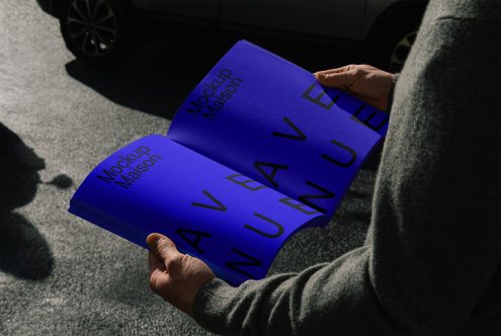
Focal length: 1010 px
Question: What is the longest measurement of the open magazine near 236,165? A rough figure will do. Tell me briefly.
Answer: 0.4 m end to end.

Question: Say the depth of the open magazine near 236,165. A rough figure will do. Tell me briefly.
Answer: 1.3 m.

